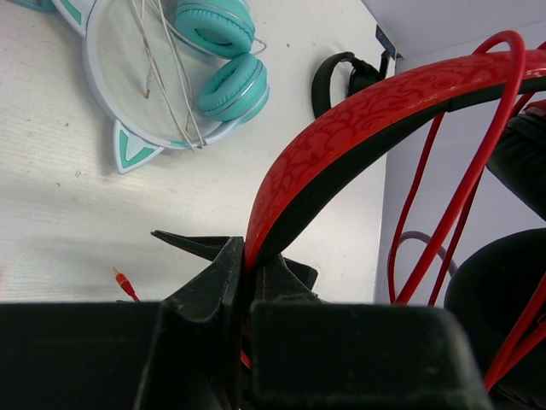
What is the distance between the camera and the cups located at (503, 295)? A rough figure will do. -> 0.14 meters.
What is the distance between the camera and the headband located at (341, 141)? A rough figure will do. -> 0.09 meters.
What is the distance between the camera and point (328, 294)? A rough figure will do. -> 0.62 meters.
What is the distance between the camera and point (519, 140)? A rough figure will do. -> 0.12 meters.
